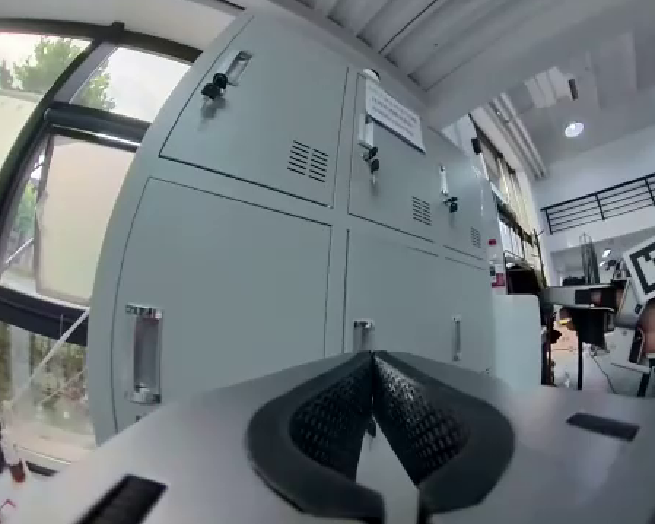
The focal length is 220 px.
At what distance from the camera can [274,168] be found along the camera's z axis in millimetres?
319

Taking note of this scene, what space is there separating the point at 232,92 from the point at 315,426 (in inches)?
16.92

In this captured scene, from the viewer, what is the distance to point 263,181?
0.31m

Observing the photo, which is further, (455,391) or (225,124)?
(225,124)

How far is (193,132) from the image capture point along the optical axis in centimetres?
26.5

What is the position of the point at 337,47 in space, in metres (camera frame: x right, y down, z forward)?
(0.005, -1.316, 1.020)

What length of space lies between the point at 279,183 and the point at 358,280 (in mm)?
197

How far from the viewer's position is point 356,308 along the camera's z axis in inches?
13.81

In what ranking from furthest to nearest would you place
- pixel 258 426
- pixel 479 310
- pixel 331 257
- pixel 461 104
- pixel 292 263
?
pixel 461 104 > pixel 479 310 > pixel 331 257 > pixel 292 263 > pixel 258 426

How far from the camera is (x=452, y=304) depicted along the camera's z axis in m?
0.49

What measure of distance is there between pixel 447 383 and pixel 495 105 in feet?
17.97

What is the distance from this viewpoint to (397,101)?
527mm

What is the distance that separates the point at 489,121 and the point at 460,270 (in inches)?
194.74

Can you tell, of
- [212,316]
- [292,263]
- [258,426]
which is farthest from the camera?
[292,263]

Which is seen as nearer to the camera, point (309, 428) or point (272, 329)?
point (309, 428)

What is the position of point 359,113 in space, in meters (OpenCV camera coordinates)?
(0.062, -0.337, 0.433)

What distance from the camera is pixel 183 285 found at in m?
0.24

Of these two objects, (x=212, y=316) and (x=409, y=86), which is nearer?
(x=212, y=316)

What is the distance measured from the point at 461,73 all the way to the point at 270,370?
1.98 m

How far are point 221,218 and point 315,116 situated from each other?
26.5 cm

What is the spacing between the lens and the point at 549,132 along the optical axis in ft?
10.44

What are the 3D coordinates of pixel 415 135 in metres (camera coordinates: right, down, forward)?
(0.238, -0.361, 0.531)

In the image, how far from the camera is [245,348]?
0.27m
